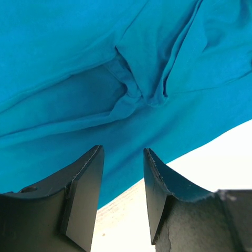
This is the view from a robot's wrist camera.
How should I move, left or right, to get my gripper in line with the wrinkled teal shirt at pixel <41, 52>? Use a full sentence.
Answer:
To bring the tool in line with the wrinkled teal shirt at pixel <41, 52>, nudge it left.
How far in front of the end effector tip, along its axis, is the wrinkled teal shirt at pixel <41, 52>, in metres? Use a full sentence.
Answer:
Along where the gripper points, the separation between its tips and the wrinkled teal shirt at pixel <41, 52> is 0.059 m.
